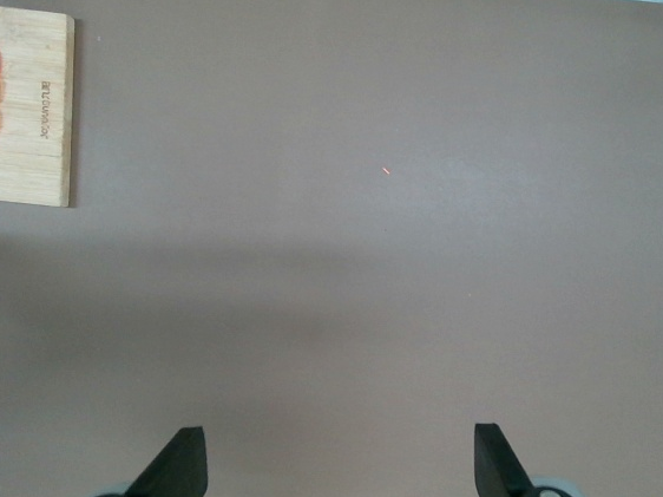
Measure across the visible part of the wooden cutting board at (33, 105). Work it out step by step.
Physical size ≈ 23.6 cm
Edges: (33, 11), (33, 203)
Apparent size = 203 − 11 = 192 px
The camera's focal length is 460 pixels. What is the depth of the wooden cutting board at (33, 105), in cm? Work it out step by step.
Distance from the camera = focal length × physical size ÷ apparent size = 460 × 23.6 ÷ 192 = 56.5 cm
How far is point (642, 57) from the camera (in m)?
0.561
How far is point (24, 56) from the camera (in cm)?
56.4
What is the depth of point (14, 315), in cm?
60.9
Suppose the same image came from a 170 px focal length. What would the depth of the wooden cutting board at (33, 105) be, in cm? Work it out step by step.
Distance from the camera = focal length × physical size ÷ apparent size = 170 × 23.6 ÷ 192 = 20.9 cm
